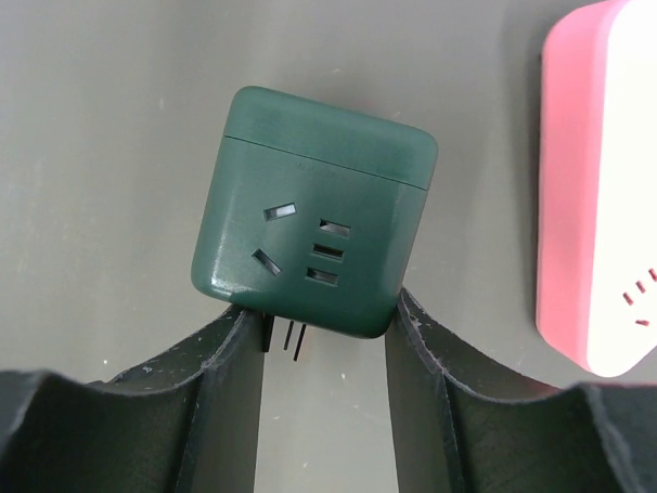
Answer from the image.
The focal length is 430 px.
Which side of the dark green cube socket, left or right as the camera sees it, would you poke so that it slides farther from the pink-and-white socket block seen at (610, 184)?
right

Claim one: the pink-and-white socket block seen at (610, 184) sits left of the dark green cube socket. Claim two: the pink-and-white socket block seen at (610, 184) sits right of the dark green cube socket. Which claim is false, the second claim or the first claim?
the first claim

